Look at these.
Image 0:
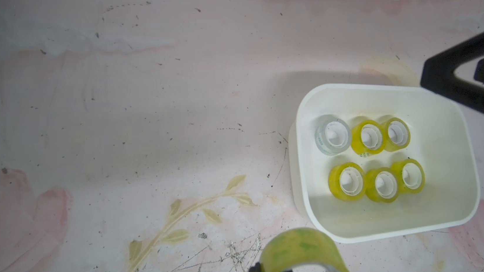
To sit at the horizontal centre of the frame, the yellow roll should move left.
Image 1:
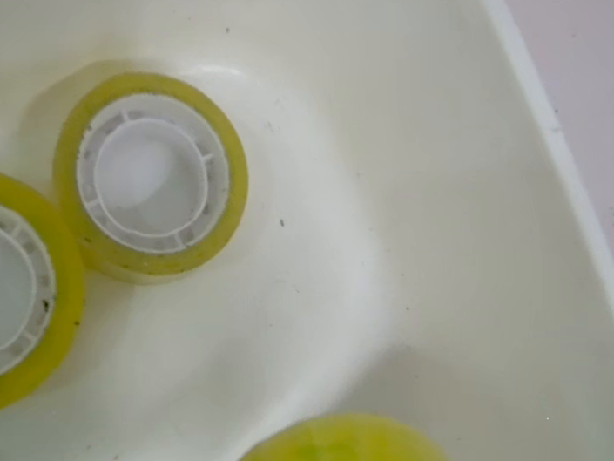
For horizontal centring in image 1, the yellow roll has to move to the right.
